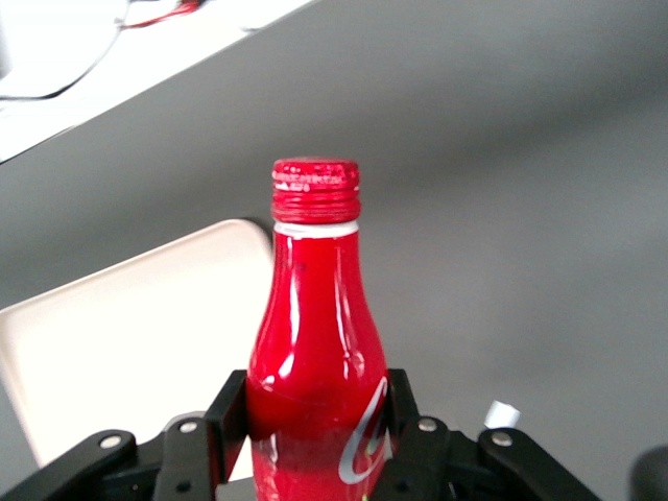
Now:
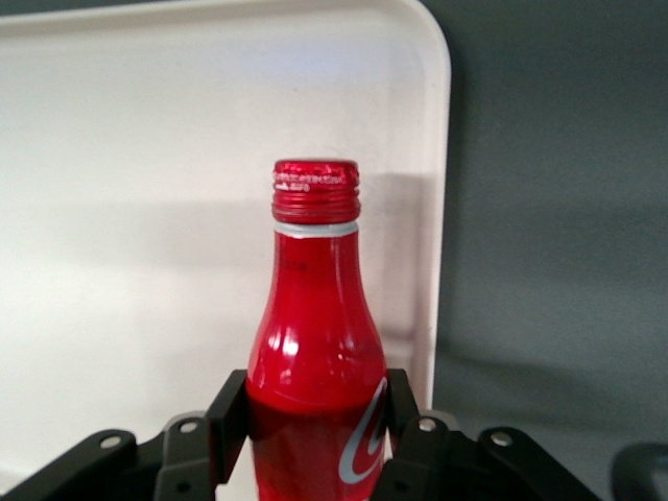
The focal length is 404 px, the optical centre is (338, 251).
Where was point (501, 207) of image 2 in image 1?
hidden
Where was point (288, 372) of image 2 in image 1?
moved
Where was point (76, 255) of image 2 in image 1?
[146, 362]
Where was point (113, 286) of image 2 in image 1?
[167, 370]
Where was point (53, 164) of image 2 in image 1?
[125, 323]
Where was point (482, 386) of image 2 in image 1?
hidden
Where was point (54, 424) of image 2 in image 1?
hidden
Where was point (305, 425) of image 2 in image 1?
moved
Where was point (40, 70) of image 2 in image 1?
[109, 283]
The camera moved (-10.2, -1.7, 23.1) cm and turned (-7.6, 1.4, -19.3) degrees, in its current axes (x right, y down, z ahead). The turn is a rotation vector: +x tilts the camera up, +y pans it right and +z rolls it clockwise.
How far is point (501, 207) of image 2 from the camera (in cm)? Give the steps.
In image 1: hidden, so can't triangulate
Depth ~ 16.9 cm
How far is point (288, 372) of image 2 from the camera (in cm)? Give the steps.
In image 1: it moved, so can't triangulate
Depth ~ 12.7 cm
